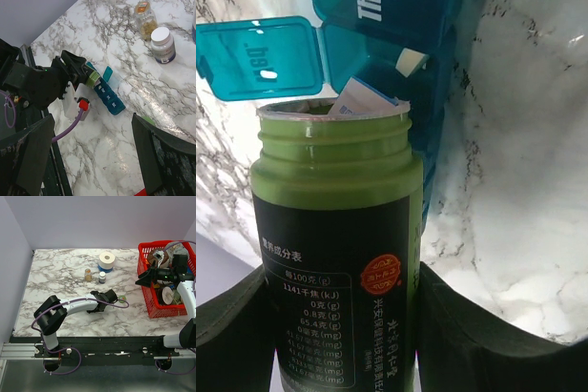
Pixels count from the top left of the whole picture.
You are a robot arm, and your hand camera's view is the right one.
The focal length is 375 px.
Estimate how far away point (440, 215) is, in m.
0.194
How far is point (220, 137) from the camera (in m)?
0.270
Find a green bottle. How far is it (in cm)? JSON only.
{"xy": [338, 299], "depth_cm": 10.0}
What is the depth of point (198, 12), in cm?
17.0
